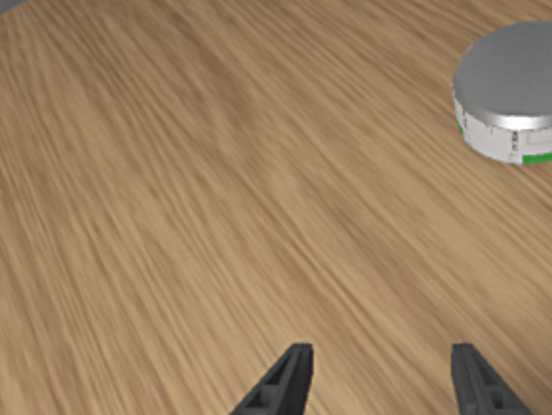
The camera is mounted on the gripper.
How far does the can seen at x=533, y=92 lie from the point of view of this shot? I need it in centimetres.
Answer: Approximately 29.0 centimeters
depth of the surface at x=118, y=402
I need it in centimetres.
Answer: Approximately 30.8 centimeters
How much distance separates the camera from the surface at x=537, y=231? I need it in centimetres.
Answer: Approximately 27.8 centimeters
